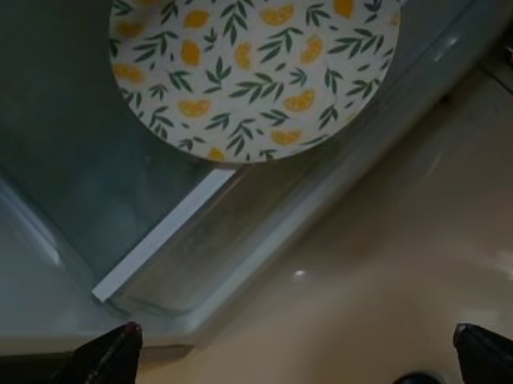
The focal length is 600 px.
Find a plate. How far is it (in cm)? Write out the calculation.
Pixel: (257, 25)
Edge pixels: (110, 40), (396, 40)
Span in the image = 396 - 110 = 286 px
True span ≈ 13.2 cm
Depth = focal length · true span / span in the image = 600 · 13.2 / 286 = 27.7 cm
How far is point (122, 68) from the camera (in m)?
0.279
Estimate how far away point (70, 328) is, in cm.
23.5
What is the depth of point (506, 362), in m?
0.091
